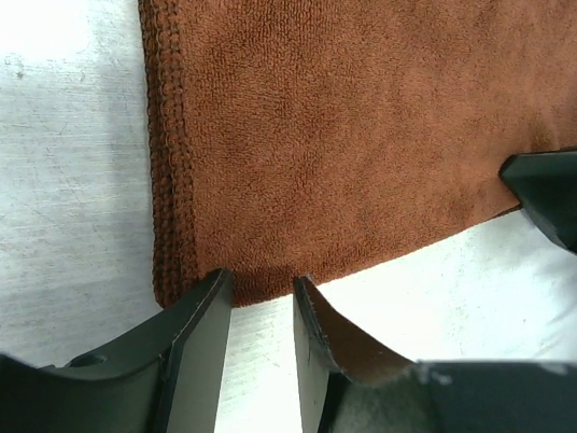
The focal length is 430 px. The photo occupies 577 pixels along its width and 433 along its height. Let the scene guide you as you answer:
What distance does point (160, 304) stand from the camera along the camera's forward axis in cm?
14.0

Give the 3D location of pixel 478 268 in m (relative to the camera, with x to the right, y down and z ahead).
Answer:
(0.118, 0.033, 0.266)

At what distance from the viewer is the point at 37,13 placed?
0.105m

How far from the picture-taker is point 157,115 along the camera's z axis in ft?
0.408

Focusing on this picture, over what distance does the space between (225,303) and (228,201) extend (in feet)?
0.108

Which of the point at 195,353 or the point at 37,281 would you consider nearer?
the point at 195,353

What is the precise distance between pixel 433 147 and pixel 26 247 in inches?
6.26

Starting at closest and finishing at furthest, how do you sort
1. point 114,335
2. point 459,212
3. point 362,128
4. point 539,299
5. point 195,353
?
1. point 195,353
2. point 114,335
3. point 362,128
4. point 459,212
5. point 539,299

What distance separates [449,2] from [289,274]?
125mm

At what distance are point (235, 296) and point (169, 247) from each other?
0.031 m

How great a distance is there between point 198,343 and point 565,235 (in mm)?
252

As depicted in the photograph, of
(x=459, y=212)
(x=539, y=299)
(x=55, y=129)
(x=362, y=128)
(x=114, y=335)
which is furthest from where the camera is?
(x=539, y=299)

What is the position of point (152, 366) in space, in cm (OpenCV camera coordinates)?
(-2.2, 2.4, 6.6)

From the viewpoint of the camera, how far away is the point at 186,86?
122 millimetres

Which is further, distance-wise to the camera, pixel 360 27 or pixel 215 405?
pixel 360 27

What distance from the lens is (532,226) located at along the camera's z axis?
0.962ft

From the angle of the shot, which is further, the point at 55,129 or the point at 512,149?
the point at 512,149

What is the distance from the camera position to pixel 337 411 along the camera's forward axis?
46 mm

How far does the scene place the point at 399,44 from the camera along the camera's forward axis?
0.534 feet

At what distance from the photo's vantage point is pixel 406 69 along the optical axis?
168 mm

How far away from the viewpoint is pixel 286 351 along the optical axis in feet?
0.613

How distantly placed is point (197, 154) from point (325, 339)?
71 millimetres

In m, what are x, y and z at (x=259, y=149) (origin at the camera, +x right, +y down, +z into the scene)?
(-0.009, -0.022, 0.140)
